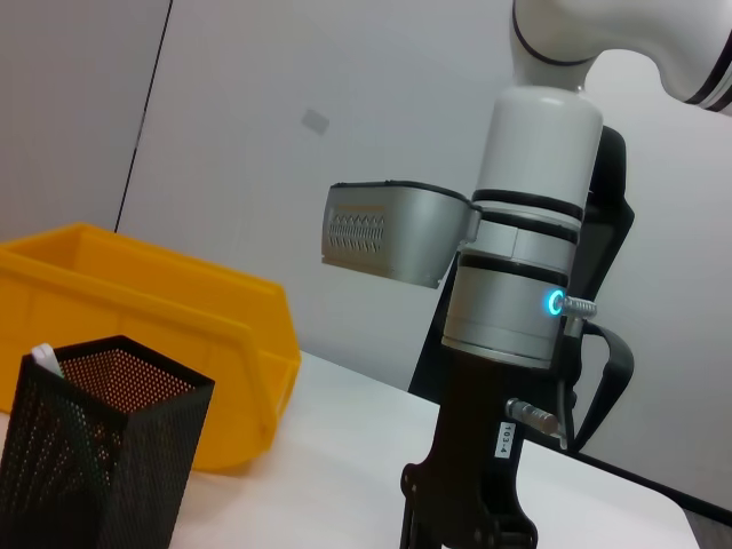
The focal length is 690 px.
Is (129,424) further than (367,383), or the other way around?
(367,383)

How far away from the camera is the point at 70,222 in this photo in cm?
72.8

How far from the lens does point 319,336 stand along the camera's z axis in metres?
0.851

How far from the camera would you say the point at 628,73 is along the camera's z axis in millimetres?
2321

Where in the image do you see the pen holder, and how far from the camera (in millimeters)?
(92,459), 333 millimeters

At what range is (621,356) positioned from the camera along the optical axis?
68.00 inches

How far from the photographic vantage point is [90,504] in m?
0.339

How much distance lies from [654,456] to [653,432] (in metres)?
0.102

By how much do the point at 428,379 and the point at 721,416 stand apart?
133.9 cm

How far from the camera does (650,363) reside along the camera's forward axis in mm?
2580

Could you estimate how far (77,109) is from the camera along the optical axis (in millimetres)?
681

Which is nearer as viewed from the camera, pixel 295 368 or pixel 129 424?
pixel 129 424

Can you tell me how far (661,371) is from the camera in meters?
2.584

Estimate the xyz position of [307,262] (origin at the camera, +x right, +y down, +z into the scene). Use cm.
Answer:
(-6.0, -1.7, 83.5)

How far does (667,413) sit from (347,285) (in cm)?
219.4

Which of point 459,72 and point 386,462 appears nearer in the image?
point 386,462

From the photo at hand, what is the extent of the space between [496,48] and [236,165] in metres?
0.322

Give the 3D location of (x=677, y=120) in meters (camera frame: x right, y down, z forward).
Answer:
(1.068, -0.522, 2.345)
